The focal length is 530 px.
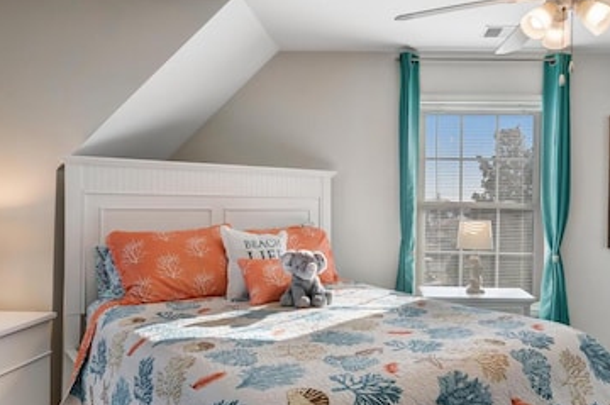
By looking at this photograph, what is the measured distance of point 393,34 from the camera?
3419mm

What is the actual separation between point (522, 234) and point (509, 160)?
561mm

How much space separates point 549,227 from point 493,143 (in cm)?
74

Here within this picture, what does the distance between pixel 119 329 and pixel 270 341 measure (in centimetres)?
70

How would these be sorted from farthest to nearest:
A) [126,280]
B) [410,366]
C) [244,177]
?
[244,177], [126,280], [410,366]

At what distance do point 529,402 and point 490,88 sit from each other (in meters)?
2.62

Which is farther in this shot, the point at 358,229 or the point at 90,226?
the point at 358,229

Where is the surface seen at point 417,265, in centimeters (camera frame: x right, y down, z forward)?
(84, 46, 382)

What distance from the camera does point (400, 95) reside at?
12.2 feet

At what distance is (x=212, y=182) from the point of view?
11.2 ft

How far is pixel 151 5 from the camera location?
2985 mm

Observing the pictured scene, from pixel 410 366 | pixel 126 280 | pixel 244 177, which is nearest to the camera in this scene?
pixel 410 366

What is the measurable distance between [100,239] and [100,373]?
940mm

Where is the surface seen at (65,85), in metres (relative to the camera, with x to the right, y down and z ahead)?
(-1.25, -0.62, 3.00)

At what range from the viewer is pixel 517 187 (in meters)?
3.76

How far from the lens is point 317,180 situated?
3.73 m

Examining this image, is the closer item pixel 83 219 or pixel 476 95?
pixel 83 219

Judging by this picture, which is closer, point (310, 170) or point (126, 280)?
point (126, 280)

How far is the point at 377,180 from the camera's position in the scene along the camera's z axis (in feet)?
12.5

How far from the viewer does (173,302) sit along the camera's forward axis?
2687 millimetres

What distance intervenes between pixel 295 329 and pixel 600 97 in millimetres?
2891

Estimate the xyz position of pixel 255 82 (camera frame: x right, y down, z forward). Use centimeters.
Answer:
(-34, -87, 391)

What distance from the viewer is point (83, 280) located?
116 inches
